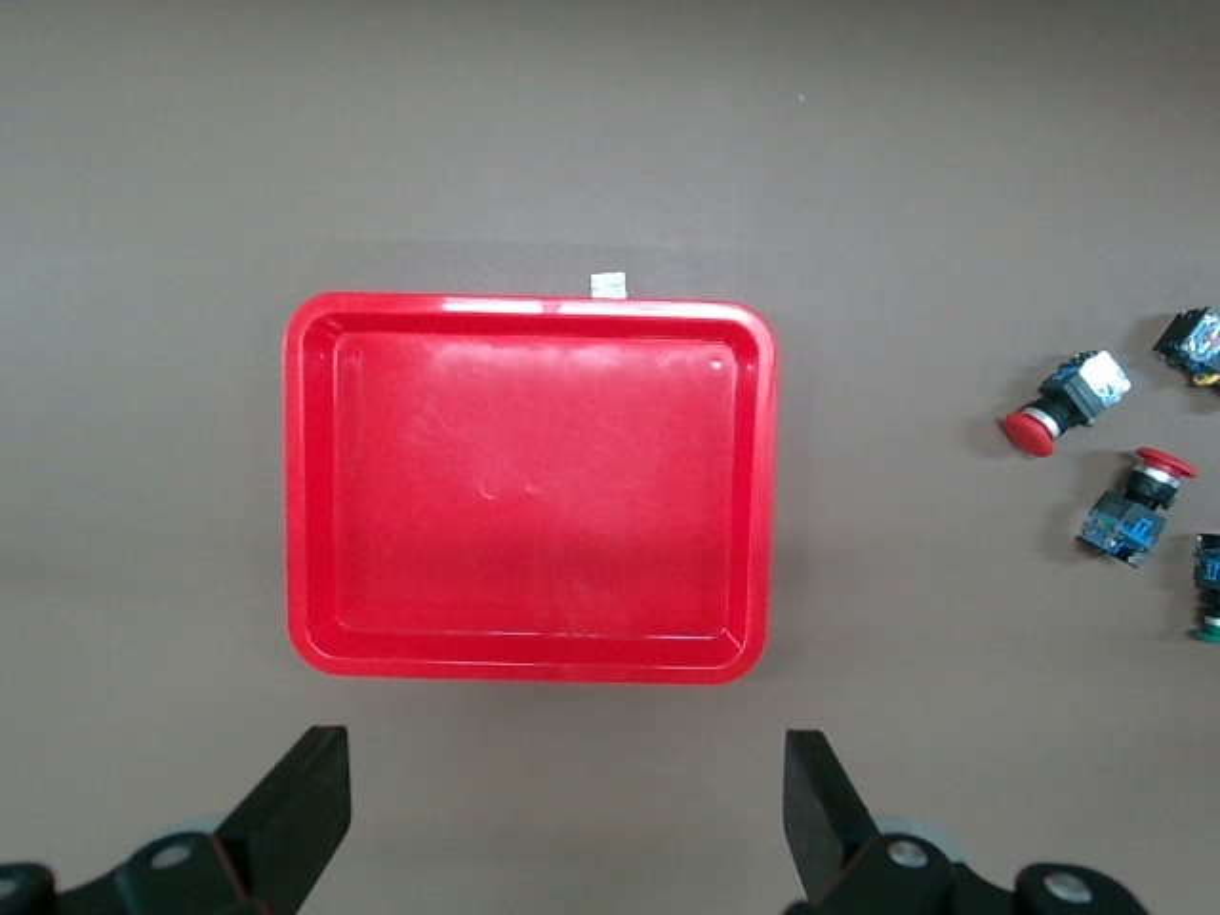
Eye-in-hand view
Q1. Exceeds 0.63 m in width: the red tray? Yes or no?
A1. No.

Q2. I want to know how far the red tray is from the camera. [meters] Roughly is fine. Digits only.
A2. 0.53

